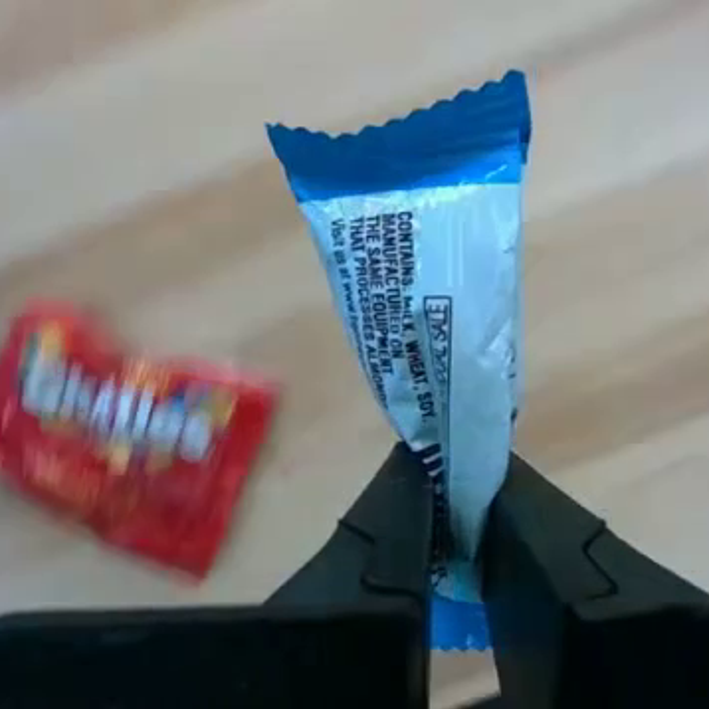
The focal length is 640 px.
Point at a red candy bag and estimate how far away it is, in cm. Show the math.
Location: (123, 434)
Edge pixels: (81, 521), (144, 358)
Span in pixels = sqrt((144 - 81)**2 + (521 - 358)**2) = 175 px
Physical span ~ 5.5 cm
Depth = focal length * physical span / span in pixels = 640 * 5.5 / 175 = 20.1 cm
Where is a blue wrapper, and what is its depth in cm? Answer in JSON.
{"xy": [405, 187], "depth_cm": 8.0}
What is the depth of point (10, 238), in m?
0.20
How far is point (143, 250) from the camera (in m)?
0.20
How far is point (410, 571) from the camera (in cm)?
6.5
